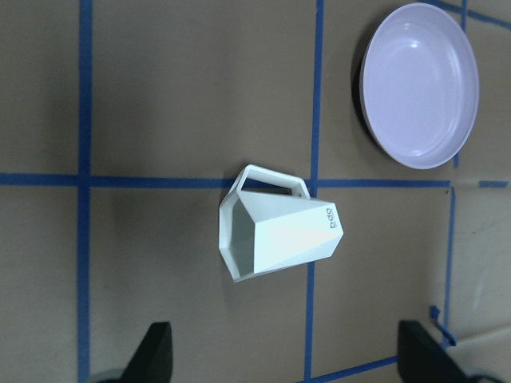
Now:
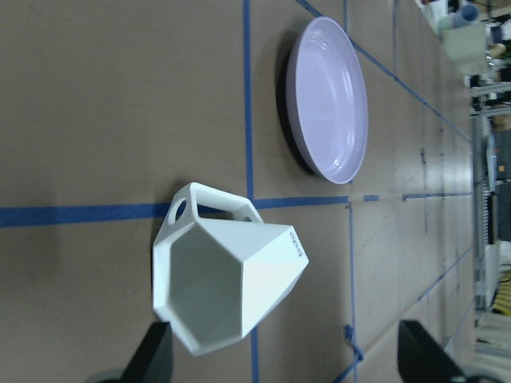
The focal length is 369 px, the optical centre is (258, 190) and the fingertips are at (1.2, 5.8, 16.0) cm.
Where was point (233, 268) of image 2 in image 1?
[252, 226]
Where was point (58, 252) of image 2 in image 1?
[155, 205]
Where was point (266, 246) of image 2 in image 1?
[288, 215]
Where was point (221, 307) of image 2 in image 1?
[247, 252]
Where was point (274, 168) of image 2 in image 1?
[344, 153]
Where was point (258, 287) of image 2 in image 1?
[271, 242]
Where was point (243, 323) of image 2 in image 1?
[255, 265]
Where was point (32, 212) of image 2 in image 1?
[134, 180]
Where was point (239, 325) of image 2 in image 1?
[253, 265]
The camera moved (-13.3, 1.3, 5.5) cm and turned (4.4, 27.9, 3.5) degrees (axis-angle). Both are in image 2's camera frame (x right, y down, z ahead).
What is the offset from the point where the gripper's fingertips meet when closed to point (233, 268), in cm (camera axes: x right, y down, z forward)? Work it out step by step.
Same point in image 1: (252, 226)
Lens distortion: small
With the camera's turn undone = (252, 226) rotated by (-4.4, -27.9, -3.5) degrees = (57, 269)
Shift in x = 57 − 233 = -176 px
Pixels from centre = 57 − 258 = -201 px
Depth = (focal length × move right − pixels from centre × move ahead) / shift = (369 × (-13.3) − (-201) × 5.5) / (-176) = (-4907.7 − (-1105.5)) / (-176) = -3802.2 / (-176) = 21.6 cm
Right of the camera = (x − centre x) × depth / focal length = (233 − 258) × 21.6 / 369 = -1.5 cm
Down from the camera = (y − centre y) × depth / focal length = (268 − 190) × 21.6 / 369 = 4.6 cm
From the fingertips = (right, down, depth) − fingertips = (-1.5, 4.6, 21.6) − (1.2, 5.8, 16.0) = (-2.7, -1.2, 5.6) cm
Between the fingers? no
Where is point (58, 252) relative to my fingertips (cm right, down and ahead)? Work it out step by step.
Same point in image 1: (155, 205)
Lens distortion: small
With the camera's turn undone = (155, 205) rotated by (-4.4, -27.9, -3.5) degrees = (-91, 259)
Shift in x = -91 − 58 = -149 px
Pixels from centre = -91 − 258 = -349 px
Depth = (focal length × move right − pixels from centre × move ahead) / shift = (369 × (-13.3) − (-349) × 5.5) / (-149) = (-4907.7 − (-1919.5)) / (-149) = -2988.2 / (-149) = 20.1 cm
Right of the camera = (x − centre x) × depth / focal length = (58 − 258) × 20.1 / 369 = -10.9 cm
Down from the camera = (y − centre y) × depth / focal length = (252 − 190) × 20.1 / 369 = 3.4 cm
From the fingertips = (right, down, depth) − fingertips = (-10.9, 3.4, 20.1) − (1.2, 5.8, 16.0) = (-12.1, -2.4, 4.1) cm
Between the fingers? no
